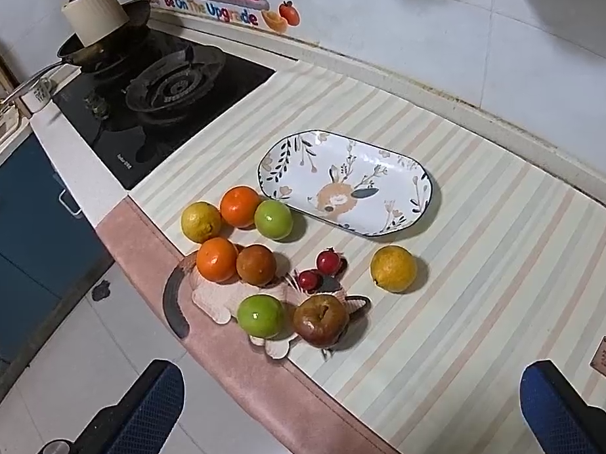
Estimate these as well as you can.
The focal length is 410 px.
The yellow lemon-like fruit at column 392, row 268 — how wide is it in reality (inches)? About 2.2 inches, judging by the image.
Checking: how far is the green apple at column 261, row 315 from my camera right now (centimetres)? Looks like 48.2 centimetres.
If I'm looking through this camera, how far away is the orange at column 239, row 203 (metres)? 0.574 metres or so.
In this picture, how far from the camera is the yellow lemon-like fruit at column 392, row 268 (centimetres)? About 49.1 centimetres from the camera.
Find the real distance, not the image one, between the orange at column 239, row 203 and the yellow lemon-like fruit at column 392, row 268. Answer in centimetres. Close to 24.4 centimetres.
